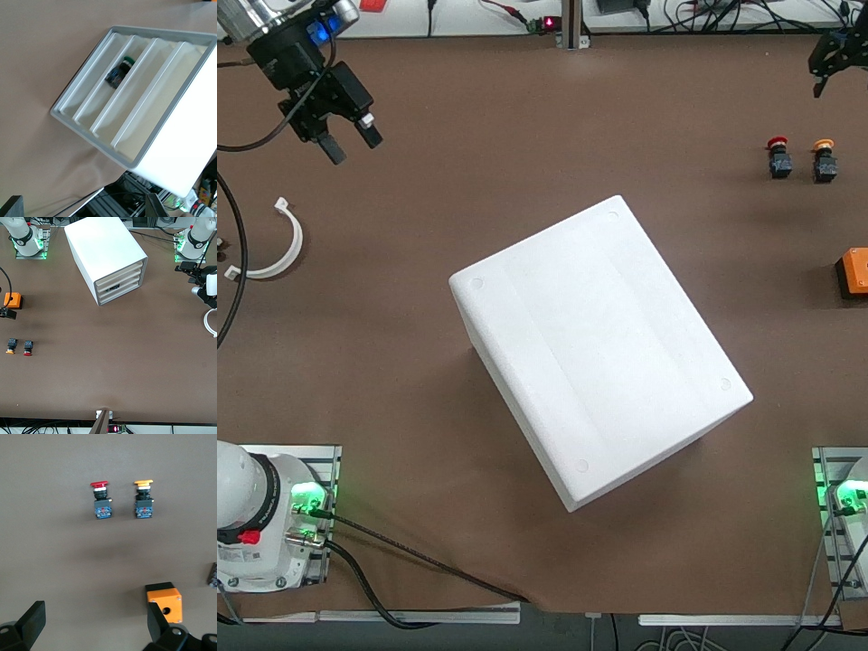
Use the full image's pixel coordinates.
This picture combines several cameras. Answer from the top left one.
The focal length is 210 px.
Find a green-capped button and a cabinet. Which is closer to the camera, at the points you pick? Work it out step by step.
Green-capped button: pixel (119, 72), depth ~ 48.6 cm
Cabinet: pixel (184, 117), depth ~ 38.4 cm
Depths: 38.4 < 48.6
Closer: cabinet
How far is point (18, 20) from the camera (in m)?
0.41
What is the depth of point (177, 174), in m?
0.48
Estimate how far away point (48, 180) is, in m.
0.64
